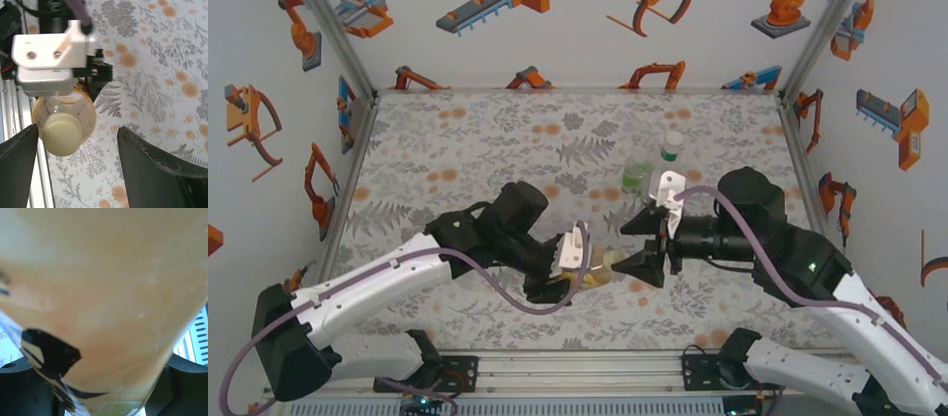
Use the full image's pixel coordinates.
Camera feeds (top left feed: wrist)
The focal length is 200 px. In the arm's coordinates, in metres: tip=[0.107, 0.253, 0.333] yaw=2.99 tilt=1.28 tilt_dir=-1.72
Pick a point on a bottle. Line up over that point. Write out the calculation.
Bottle: at (66, 119)
Where the gripper would land: (77, 130)
Error right in the picture ≈ -0.008 m
Error up in the picture ≈ 0.008 m
Picture right, in the arm's axes = (cos(yaw), sin(yaw)) = (cos(2.99), sin(2.99)) = (-0.989, 0.151)
Picture up, in the arm's axes = (-sin(yaw), cos(yaw)) = (-0.151, -0.989)
Move = error right × picture right + error up × picture up = -0.008 × (-0.989, 0.151) + 0.008 × (-0.151, -0.989) = (0.007, -0.009) m
Goal = tip + move = (0.107, 0.253) + (0.007, -0.009) = (0.114, 0.244) m
Length of the move = √(0.007² + (-0.009)²) = 0.011 m
Lined up already (within 0.02 m)? 0.011 < 0.02, so yes
